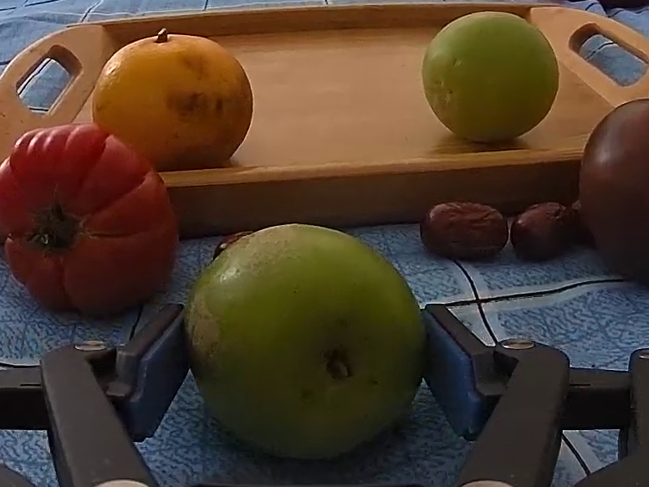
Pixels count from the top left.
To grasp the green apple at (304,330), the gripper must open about 5.0 cm.
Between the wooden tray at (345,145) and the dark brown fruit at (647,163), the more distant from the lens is the wooden tray.
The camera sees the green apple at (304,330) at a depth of 12.1 cm.
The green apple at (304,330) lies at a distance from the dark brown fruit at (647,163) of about 12.9 cm.
